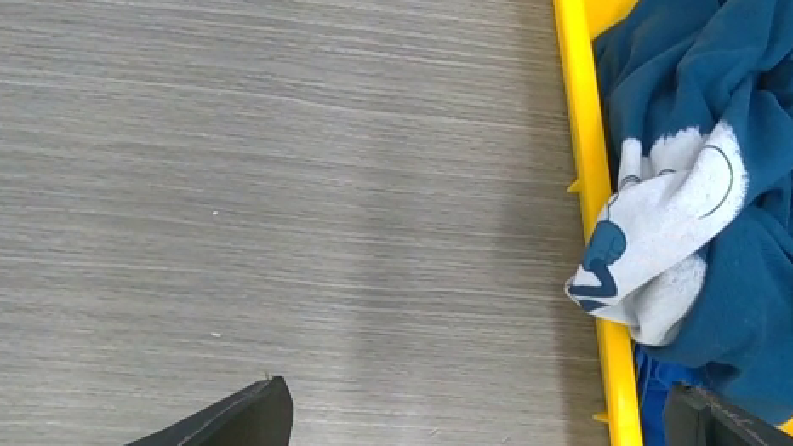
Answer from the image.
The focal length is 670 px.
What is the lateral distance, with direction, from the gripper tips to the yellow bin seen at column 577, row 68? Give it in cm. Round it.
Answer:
4 cm to the right.
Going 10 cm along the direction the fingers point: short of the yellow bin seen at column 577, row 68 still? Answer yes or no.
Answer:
Yes.
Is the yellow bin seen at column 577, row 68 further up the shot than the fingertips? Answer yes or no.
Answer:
Yes.
